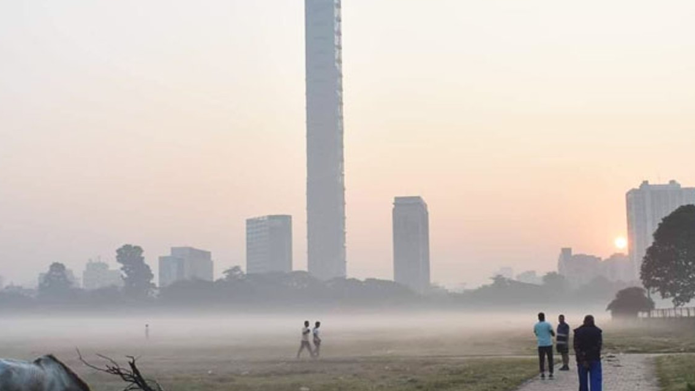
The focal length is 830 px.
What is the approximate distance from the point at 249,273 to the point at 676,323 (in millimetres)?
35662

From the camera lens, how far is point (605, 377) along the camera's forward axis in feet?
75.7

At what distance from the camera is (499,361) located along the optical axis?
29.5m

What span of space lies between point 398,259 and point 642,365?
1559 inches

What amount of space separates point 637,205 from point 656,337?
18.7 meters

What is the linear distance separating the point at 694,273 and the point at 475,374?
26529 millimetres

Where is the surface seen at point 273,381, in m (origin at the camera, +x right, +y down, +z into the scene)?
(-2.10, 5.30, 23.42)

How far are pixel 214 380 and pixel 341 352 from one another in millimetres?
15722

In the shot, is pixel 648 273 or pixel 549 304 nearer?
pixel 648 273

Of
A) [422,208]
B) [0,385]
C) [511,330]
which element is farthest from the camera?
[511,330]

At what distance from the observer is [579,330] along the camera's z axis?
627 inches

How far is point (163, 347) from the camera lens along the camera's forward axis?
52386 millimetres

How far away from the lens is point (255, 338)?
6221 cm

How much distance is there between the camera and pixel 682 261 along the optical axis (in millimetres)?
45280

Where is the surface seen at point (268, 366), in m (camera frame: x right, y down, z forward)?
(-2.92, 6.35, 30.60)

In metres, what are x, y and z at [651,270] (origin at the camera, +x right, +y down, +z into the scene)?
(17.94, 4.42, 47.70)

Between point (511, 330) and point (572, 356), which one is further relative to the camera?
point (511, 330)

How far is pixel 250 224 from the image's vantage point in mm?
54642

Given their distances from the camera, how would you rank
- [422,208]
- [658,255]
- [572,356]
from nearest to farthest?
1. [572,356]
2. [658,255]
3. [422,208]

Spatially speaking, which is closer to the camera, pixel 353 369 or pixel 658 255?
pixel 353 369

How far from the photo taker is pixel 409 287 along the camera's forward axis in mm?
73255

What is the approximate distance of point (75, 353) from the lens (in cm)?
4721

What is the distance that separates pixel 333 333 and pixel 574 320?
88.8 feet
